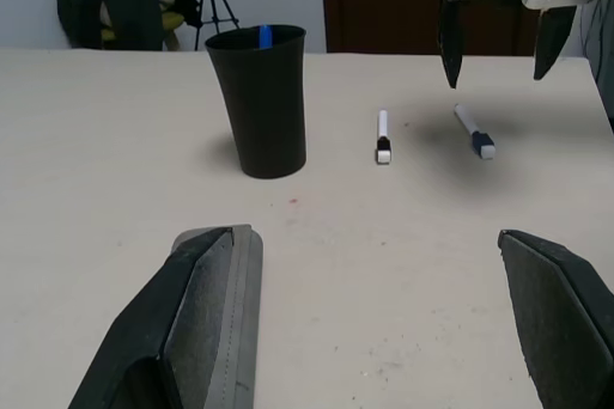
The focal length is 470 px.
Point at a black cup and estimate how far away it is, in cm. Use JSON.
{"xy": [261, 80], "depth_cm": 36.0}
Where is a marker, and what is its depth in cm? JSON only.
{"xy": [484, 146], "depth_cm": 40.9}
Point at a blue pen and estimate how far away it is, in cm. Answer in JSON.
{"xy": [266, 34], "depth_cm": 40.8}
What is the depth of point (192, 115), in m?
0.566
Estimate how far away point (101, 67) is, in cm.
80.0
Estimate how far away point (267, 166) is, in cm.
40.7
